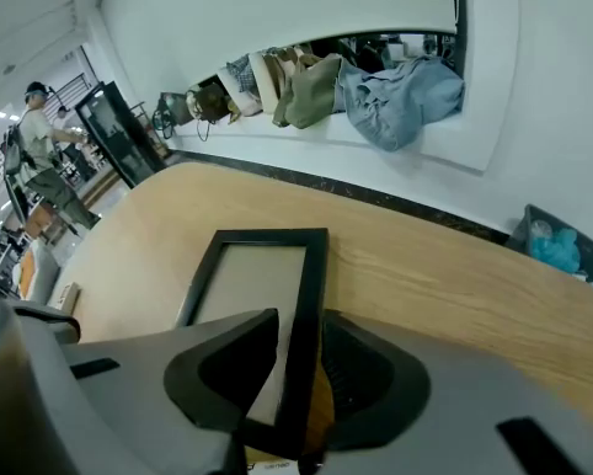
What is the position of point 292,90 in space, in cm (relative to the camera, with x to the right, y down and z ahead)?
(-1.5, -44.1, 46.4)

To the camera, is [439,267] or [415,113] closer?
[439,267]

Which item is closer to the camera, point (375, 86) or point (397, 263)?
point (397, 263)

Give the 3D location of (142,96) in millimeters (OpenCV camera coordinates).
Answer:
(-2119, -1834, 1687)

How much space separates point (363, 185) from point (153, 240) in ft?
2.247

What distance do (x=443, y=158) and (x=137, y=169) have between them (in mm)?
2099

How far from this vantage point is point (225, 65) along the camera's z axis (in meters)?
0.579

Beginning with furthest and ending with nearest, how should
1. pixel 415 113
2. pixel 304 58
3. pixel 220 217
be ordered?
pixel 304 58 → pixel 415 113 → pixel 220 217

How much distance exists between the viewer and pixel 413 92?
1.154 ft

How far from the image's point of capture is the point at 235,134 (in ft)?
3.034

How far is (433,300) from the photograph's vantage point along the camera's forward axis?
0.359 ft

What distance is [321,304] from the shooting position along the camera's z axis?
12.4cm

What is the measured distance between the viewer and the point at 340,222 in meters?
0.170

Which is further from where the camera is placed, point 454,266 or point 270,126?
point 270,126

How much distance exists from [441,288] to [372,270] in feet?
0.172

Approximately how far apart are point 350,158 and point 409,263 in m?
0.596

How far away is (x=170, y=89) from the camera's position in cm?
128.2

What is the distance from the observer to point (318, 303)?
0.125m

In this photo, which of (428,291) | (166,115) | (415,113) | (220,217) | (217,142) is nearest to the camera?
(428,291)

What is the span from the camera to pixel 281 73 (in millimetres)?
546

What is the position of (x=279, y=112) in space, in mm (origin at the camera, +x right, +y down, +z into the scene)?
(-56, -402, 526)

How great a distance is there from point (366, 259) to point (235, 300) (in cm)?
10.9

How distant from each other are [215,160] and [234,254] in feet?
4.845
